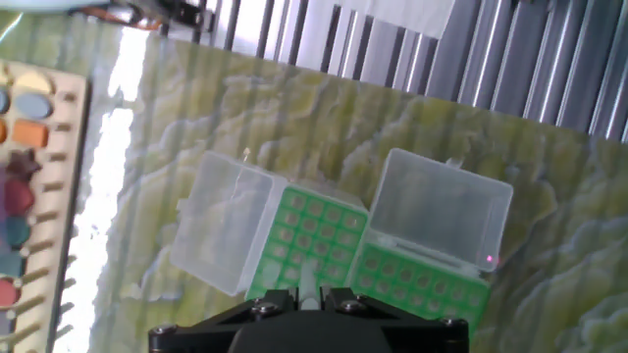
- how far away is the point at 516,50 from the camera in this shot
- Around 51.8 cm.
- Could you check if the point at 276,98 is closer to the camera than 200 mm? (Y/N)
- N
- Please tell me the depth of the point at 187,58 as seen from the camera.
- I'd say 53.5 cm.
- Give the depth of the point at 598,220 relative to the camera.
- It's roughly 52.5 cm from the lens.
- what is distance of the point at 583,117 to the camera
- The point at 583,117 sits about 51.9 cm away.
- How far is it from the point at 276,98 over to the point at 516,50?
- Best guess: 28.7 cm.
